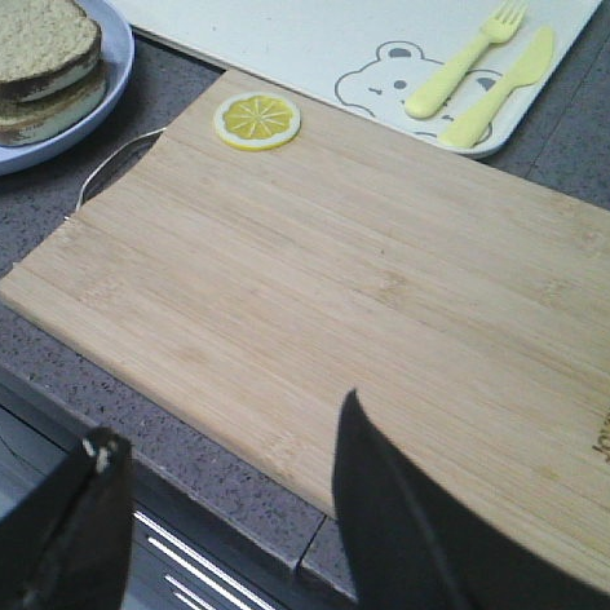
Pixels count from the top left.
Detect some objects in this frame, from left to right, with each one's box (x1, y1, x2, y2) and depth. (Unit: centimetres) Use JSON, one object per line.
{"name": "white bear tray", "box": [112, 0, 601, 158], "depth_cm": 49.0}
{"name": "lemon slice", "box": [213, 92, 301, 151], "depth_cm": 42.7}
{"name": "yellow fork", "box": [405, 0, 527, 119], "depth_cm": 49.9}
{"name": "yellow knife", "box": [438, 26, 554, 149], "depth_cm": 42.9}

